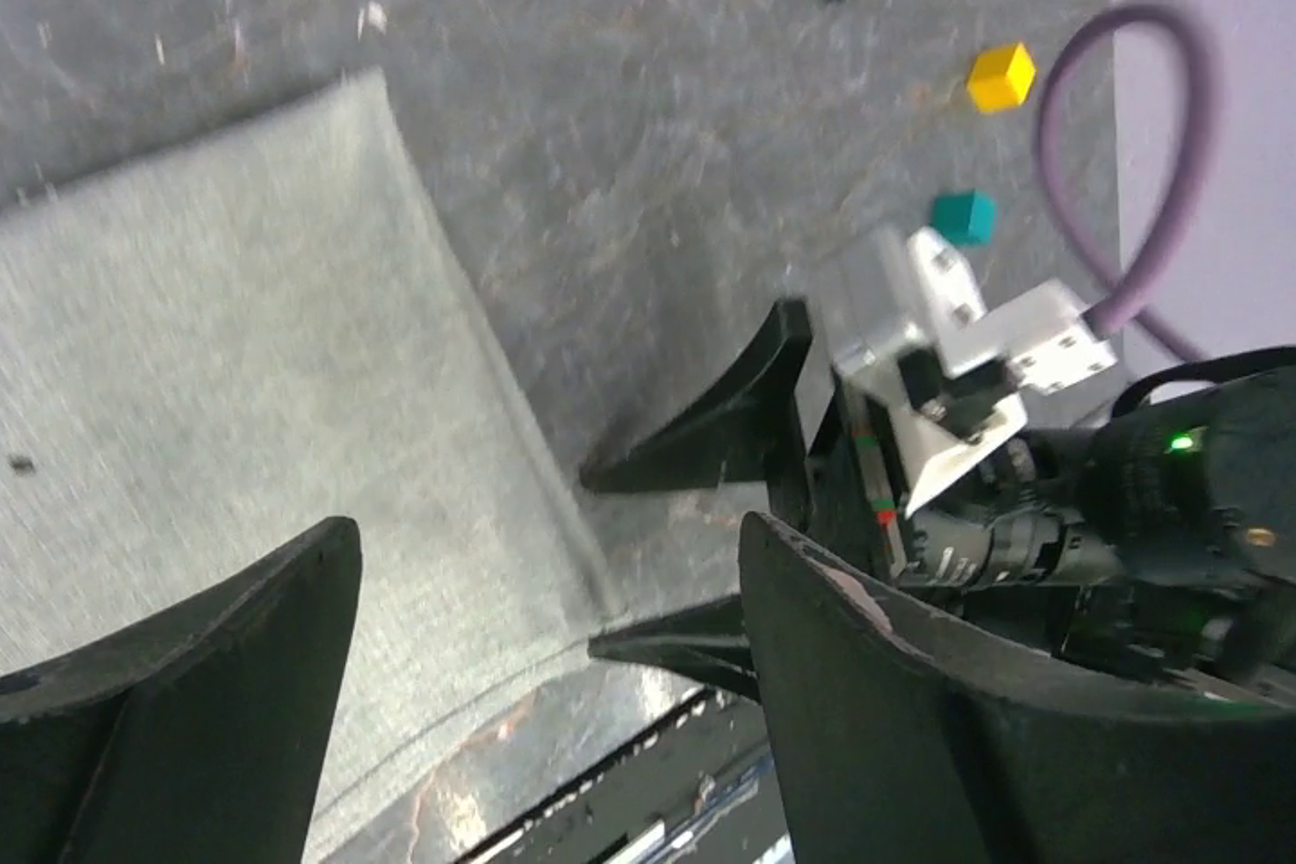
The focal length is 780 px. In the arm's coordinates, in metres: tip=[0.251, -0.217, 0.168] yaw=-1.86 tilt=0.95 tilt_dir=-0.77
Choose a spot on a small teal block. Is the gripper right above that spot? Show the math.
Small teal block: at (965, 207)
Where the gripper would land: (315, 459)
Gap right in the image ≈ 0.380 m
Gap up in the image ≈ 0.126 m
Image right, in the arm's axes = (cos(yaw), sin(yaw)) = (cos(-1.86), sin(-1.86)) = (-0.285, -0.958)
Image up, in the arm's axes = (-sin(yaw), cos(yaw)) = (0.958, -0.285)
Move = gap right × image right + gap up × image up = 0.380 × (-0.285, -0.958) + 0.126 × (0.958, -0.285) = (0.012, -0.400) m
New position = tip + move = (0.251, -0.217) + (0.012, -0.400) = (0.263, -0.617) m
Length of the move = √(0.012² + (-0.400)²) = 0.400 m
Lined up (within 0.02 m)? 0.400 ≥ 0.02, so no
